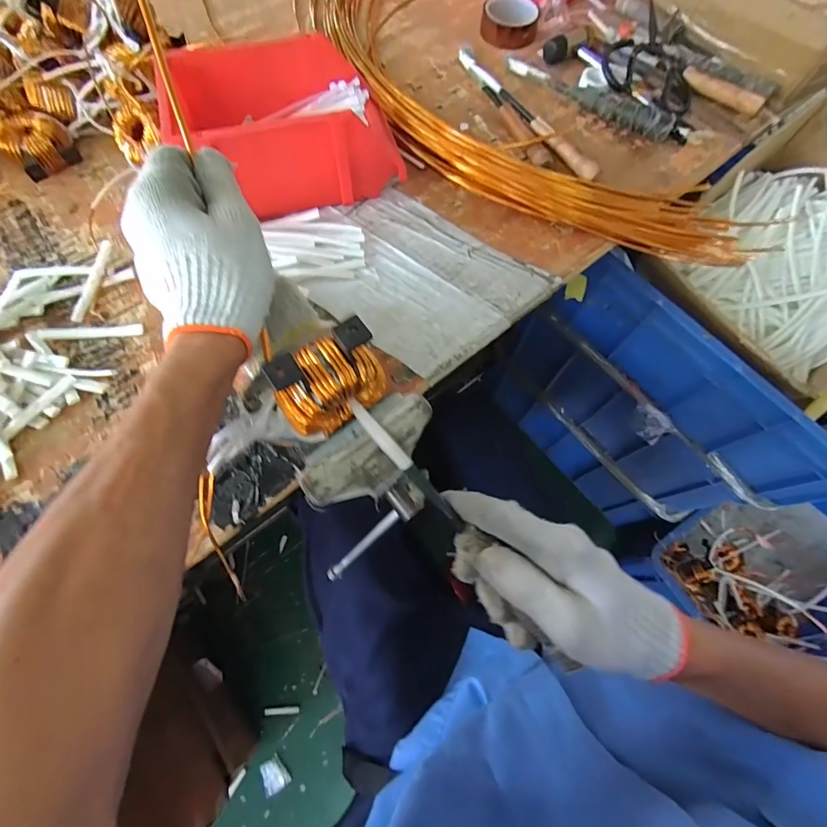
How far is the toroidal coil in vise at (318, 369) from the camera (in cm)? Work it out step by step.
Edges: (280, 408), (377, 358)
Real size across the line of sight: about 7.1 cm
Size in pixels = sqrt((377 - 280)^2 + (408 - 358)^2) = 109 px
Focal length: about 420 px
Distance from the camera = focal length * real size / size in pixels = 420 * 7.1 / 109 = 27.4 cm
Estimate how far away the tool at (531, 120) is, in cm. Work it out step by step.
Edges: (457, 53), (595, 178)
Real size across the line of sight: about 26.8 cm
Size in pixels = sqrt((595 - 457)^2 + (178 - 53)^2) = 186 px
Distance from the camera = focal length * real size / size in pixels = 420 * 26.8 / 186 = 60.5 cm
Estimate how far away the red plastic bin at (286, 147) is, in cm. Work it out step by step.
Edges: (185, 123), (356, 74)
Real size across the line of sight: about 21.5 cm
Size in pixels = sqrt((356 - 185)^2 + (123 - 74)^2) = 178 px
Distance from the camera = focal length * real size / size in pixels = 420 * 21.5 / 178 = 50.7 cm
